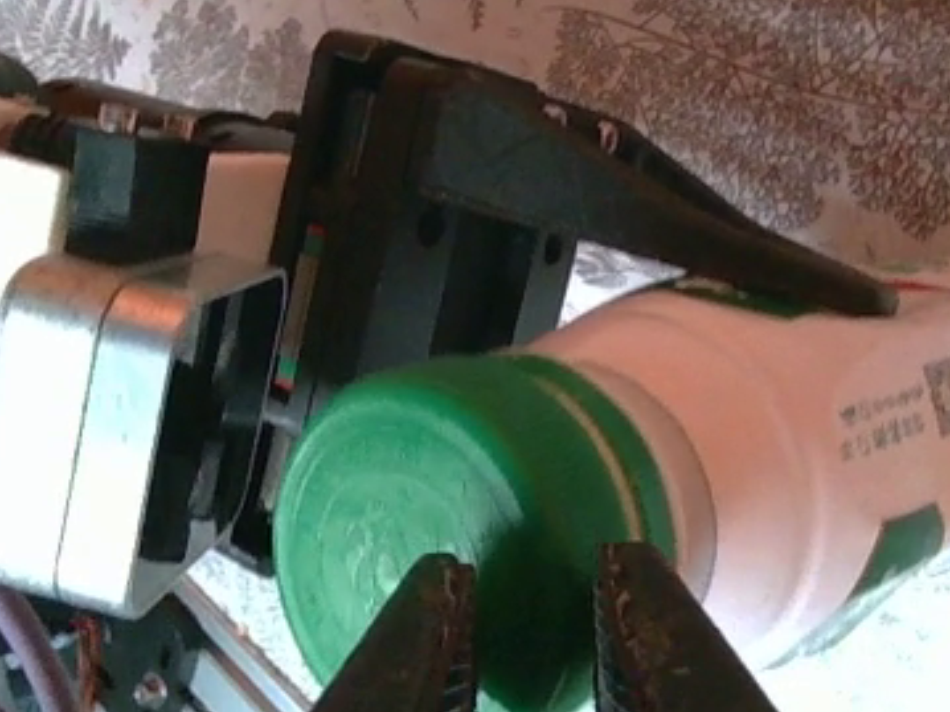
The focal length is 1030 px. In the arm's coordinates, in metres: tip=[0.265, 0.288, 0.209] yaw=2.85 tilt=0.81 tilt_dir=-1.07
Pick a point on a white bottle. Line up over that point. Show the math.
White bottle: at (858, 406)
Spot straight below the gripper: (538, 600)
Error right in the image ≈ 0.009 m
Error up in the image ≈ 0.013 m
Image right, in the arm's axes = (cos(yaw), sin(yaw)) = (cos(2.85), sin(2.85)) = (-0.958, 0.287)
Image up, in the arm's axes = (-sin(yaw), cos(yaw)) = (-0.287, -0.958)
Move = error right × image right + error up × image up = 0.009 × (-0.958, 0.287) + 0.013 × (-0.287, -0.958) = (-0.012, -0.010) m
New position = tip + move = (0.265, 0.288) + (-0.012, -0.010) = (0.253, 0.278) m
Length of the move = √((-0.012)² + (-0.010)²) = 0.016 m
Already lined up (within 0.02 m)? 0.016 < 0.02, so yes
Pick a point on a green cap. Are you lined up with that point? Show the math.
Green cap: at (435, 512)
Spot straight below the gripper: (538, 600)
Error right in the image ≈ -0.010 m
Error up in the image ≈ 0.008 m
Image right, in the arm's axes = (cos(yaw), sin(yaw)) = (cos(2.85), sin(2.85)) = (-0.958, 0.287)
Image up, in the arm's axes = (-sin(yaw), cos(yaw)) = (-0.287, -0.958)
Move = error right × image right + error up × image up = -0.010 × (-0.958, 0.287) + 0.008 × (-0.287, -0.958) = (0.007, -0.011) m
New position = tip + move = (0.265, 0.288) + (0.007, -0.011) = (0.272, 0.277) m
Length of the move = √(0.007² + (-0.011)²) = 0.013 m
Lined up (within 0.02 m)? 0.013 < 0.02, so yes
